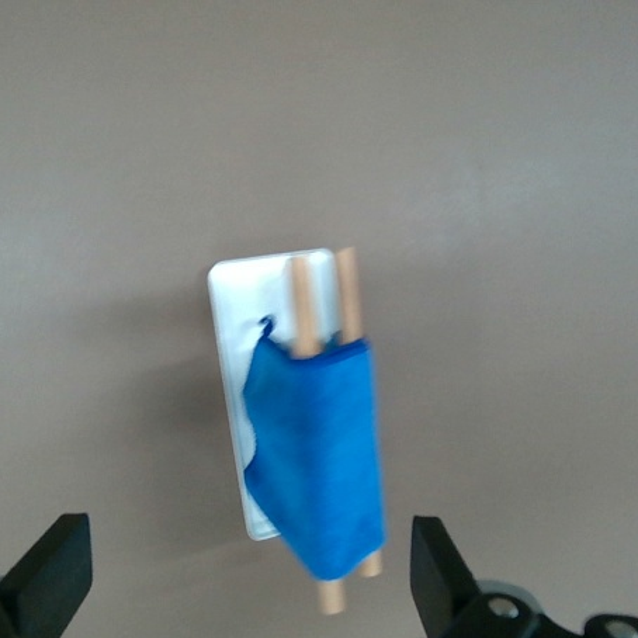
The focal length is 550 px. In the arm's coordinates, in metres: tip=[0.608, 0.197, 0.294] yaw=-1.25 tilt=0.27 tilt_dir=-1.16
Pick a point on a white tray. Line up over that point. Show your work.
White tray: at (248, 288)
Where the gripper would land: (176, 398)
Error right in the image ≈ 0.061 m
Error up in the image ≈ 0.089 m
Image right, in the arm's axes = (cos(yaw), sin(yaw)) = (cos(-1.25), sin(-1.25)) = (0.315, -0.949)
Image up, in the arm's axes = (-sin(yaw), cos(yaw)) = (0.949, 0.315)
Move = error right × image right + error up × image up = 0.061 × (0.315, -0.949) + 0.089 × (0.949, 0.315) = (0.104, -0.030) m
New position = tip + move = (0.608, 0.197) + (0.104, -0.030) = (0.712, 0.167) m
Length of the move = √(0.104² + (-0.030)²) = 0.108 m
Lined up to begin with (within 0.02 m)? 0.108 ≥ 0.02, so no
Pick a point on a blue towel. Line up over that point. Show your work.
Blue towel: at (314, 474)
Where the gripper would land: (176, 398)
Error right in the image ≈ 0.078 m
Error up in the image ≈ -0.036 m
Image right, in the arm's axes = (cos(yaw), sin(yaw)) = (cos(-1.25), sin(-1.25)) = (0.315, -0.949)
Image up, in the arm's axes = (-sin(yaw), cos(yaw)) = (0.949, 0.315)
Move = error right × image right + error up × image up = 0.078 × (0.315, -0.949) + (-0.036) × (0.949, 0.315) = (-0.010, -0.085) m
New position = tip + move = (0.608, 0.197) + (-0.010, -0.085) = (0.598, 0.112) m
Length of the move = √((-0.010)² + (-0.085)²) = 0.086 m
Lined up to begin with (within 0.02 m)? 0.086 ≥ 0.02, so no
